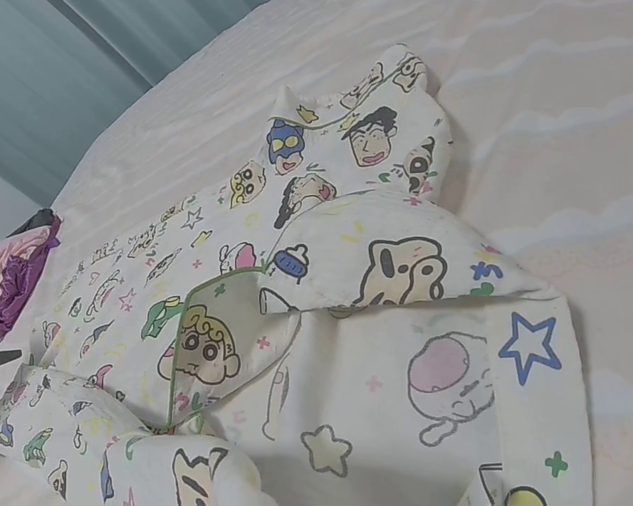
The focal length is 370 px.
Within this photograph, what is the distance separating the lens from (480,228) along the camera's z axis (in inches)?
7.29

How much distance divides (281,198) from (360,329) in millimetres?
149

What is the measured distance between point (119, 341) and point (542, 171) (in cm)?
34.1

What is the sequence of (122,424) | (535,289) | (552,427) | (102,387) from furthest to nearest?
(102,387), (122,424), (535,289), (552,427)

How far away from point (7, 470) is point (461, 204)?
0.514 metres

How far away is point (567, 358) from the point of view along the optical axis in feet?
0.389

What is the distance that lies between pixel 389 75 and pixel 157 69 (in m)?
1.669

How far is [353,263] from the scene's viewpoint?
17.3 centimetres

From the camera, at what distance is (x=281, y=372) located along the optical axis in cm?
19.7

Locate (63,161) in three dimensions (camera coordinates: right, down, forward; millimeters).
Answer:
(-1593, -662, 2028)

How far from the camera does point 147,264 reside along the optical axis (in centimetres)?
36.7

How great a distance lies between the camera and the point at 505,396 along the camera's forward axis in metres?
0.124

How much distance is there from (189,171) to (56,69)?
5.819ft

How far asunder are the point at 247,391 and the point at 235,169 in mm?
257

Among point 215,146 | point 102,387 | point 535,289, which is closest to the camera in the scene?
point 535,289

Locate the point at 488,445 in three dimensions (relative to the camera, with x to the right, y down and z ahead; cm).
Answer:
(6.4, 6.5, 11.7)

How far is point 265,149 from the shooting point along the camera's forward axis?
32.8 centimetres

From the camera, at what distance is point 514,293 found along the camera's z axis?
13.7cm

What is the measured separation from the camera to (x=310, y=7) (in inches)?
27.30

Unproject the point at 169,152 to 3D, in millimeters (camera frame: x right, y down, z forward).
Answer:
(-238, -175, 583)

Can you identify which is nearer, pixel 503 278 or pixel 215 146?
pixel 503 278

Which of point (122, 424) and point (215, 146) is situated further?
point (215, 146)
